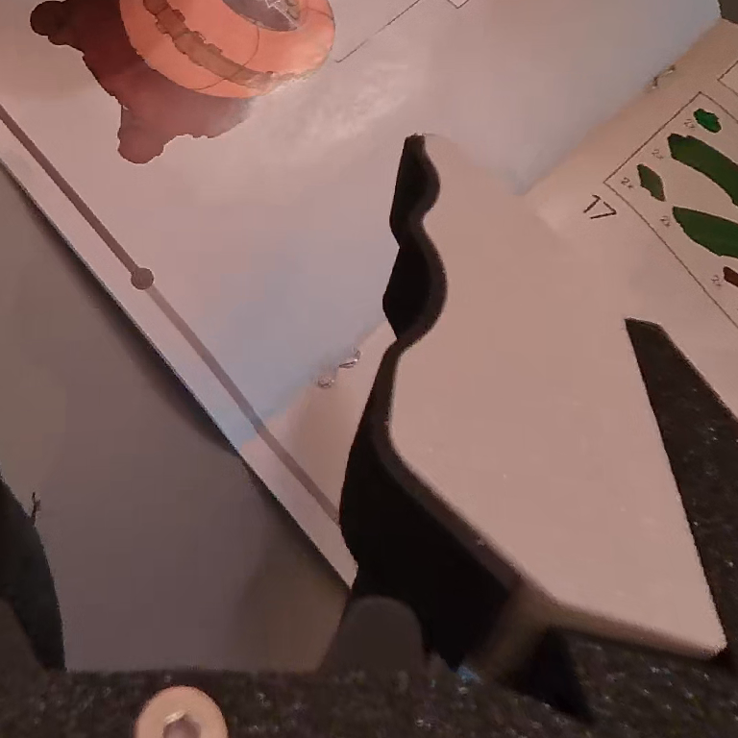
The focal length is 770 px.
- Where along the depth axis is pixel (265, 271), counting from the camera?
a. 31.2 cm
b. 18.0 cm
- b. 18.0 cm
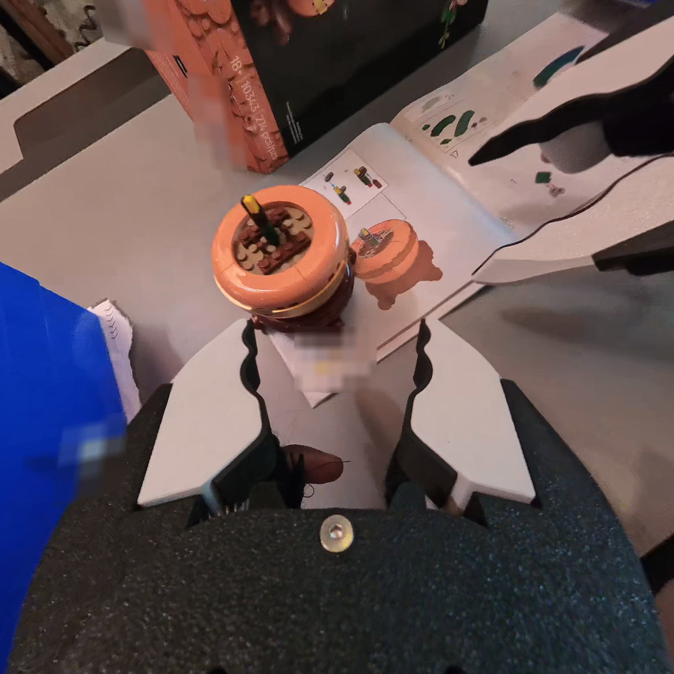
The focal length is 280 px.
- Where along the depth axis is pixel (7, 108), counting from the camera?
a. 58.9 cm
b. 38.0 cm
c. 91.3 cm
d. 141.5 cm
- b. 38.0 cm
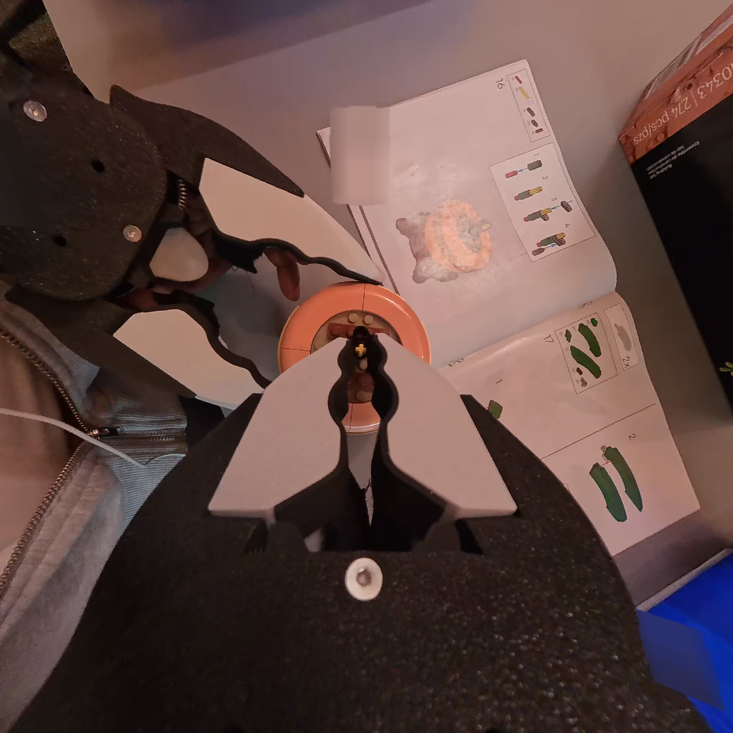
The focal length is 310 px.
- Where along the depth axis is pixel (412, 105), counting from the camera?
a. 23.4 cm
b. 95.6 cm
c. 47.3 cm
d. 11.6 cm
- a. 23.4 cm
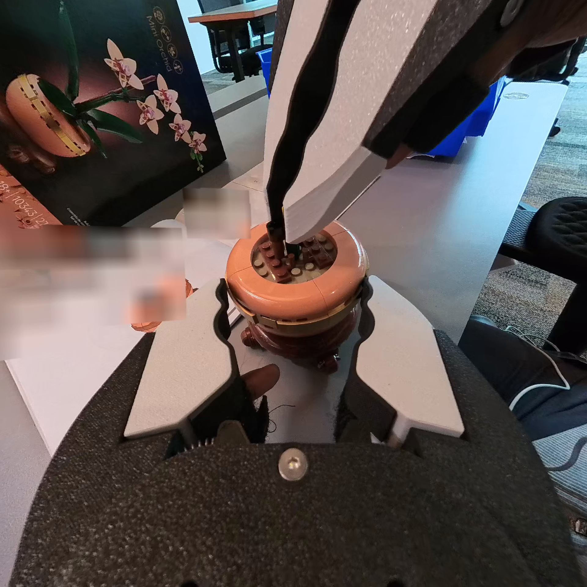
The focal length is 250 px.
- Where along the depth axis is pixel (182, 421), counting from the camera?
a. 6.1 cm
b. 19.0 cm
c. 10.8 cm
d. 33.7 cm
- a. 6.1 cm
